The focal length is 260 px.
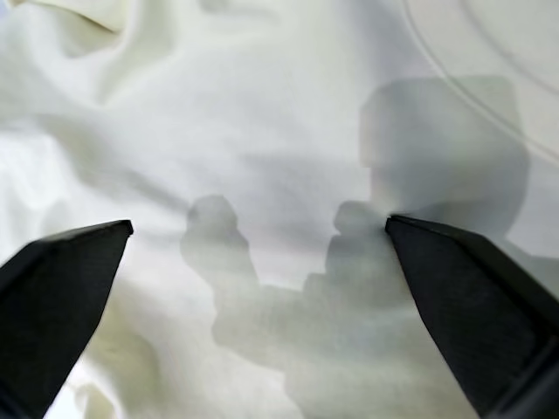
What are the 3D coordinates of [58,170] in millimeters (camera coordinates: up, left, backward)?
(28, 122, -145)

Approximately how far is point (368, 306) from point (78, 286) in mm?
95

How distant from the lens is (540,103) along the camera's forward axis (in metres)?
0.078

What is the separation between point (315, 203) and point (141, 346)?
0.379 feet

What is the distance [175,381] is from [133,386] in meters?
0.021

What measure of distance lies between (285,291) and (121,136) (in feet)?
0.370

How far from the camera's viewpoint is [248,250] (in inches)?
4.61

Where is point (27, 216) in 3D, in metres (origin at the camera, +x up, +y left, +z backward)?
(0.003, 0.149, -0.155)

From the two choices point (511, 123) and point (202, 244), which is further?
point (202, 244)

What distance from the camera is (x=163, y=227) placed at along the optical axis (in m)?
0.128

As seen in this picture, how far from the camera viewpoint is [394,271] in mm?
98

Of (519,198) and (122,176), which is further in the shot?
(122,176)

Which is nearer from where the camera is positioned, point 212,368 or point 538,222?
point 538,222

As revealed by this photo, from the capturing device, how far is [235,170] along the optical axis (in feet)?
0.374

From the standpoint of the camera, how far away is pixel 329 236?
105 millimetres

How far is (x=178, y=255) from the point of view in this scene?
0.128m

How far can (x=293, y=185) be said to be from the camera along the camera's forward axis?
106 millimetres

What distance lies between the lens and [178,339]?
0.131 metres

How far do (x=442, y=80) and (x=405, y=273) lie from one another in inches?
2.52

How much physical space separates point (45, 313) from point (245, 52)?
11.0 cm

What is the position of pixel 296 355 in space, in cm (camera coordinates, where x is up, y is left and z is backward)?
(-5.6, -0.7, -11.0)
